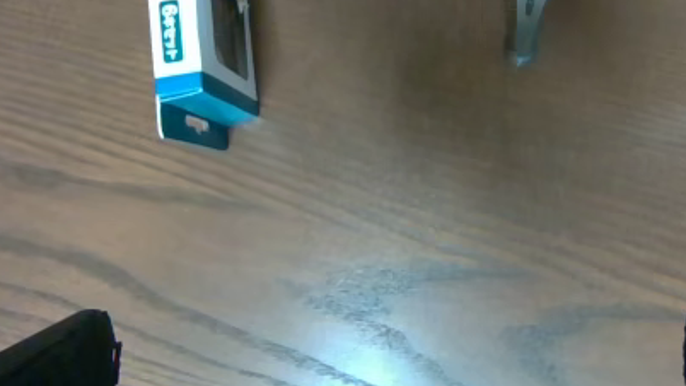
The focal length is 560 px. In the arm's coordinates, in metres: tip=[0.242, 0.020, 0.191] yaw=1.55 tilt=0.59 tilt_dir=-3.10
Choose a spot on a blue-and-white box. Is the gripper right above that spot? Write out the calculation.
Blue-and-white box: pixel (200, 33)
Where the gripper would land: (425, 252)
Gap right in the image: about -0.095 m
Gap up in the image: about 0.097 m
Image right, in the arm's axes = (cos(yaw), sin(yaw)) = (cos(1.55), sin(1.55)) = (0.021, 1.000)
Image up, in the arm's axes = (-sin(yaw), cos(yaw)) = (-1.000, 0.021)
Move = gap right * image right + gap up * image up = -0.095 * (0.021, 1.000) + 0.097 * (-1.000, 0.021) = (-0.099, -0.093) m
New position = tip + move = (0.242, 0.020) + (-0.099, -0.093) = (0.143, -0.073) m
Length of the move = sqrt((-0.099)^2 + (-0.093)^2) = 0.136 m
Lined up (within 0.02 m)? 0.136 >= 0.02, so no
